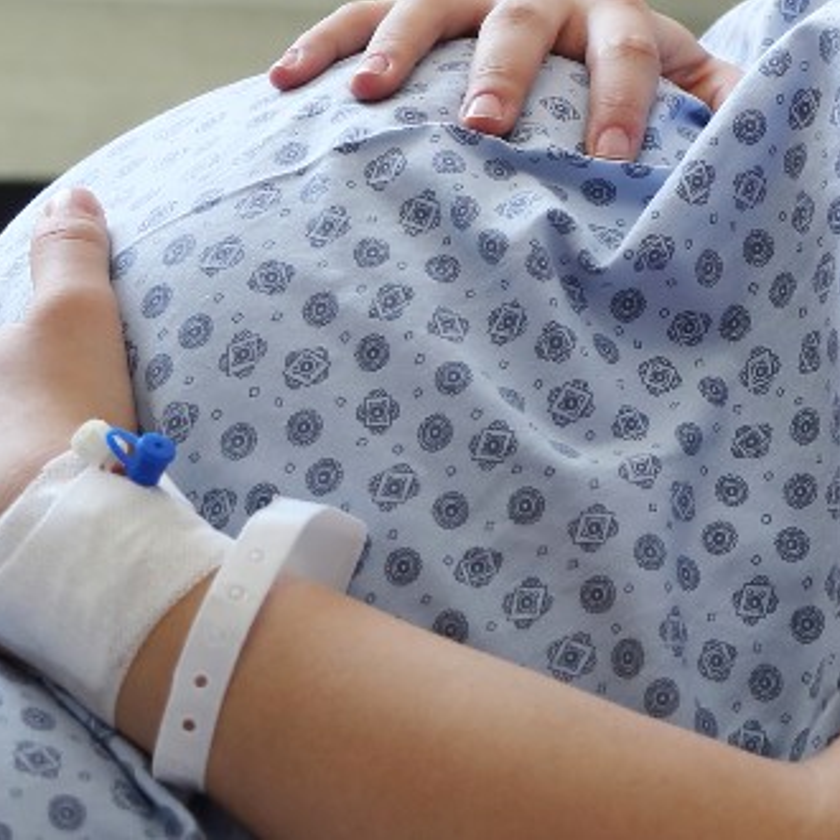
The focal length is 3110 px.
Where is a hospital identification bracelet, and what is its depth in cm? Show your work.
Location: (235, 617)
Endpoints: (154, 772), (319, 505)
Apparent span = sqrt((319 - 154)**2 + (772 - 505)**2) = 314 px
True span ~ 8.7 cm
Distance from the camera = focal length * true span / apparent span = 3110 * 8.7 / 314 = 86.2 cm
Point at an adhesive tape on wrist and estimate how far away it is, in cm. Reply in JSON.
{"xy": [85, 574], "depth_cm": 86.5}
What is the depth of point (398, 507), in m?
0.919
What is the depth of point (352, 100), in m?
1.026
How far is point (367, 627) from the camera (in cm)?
86.4
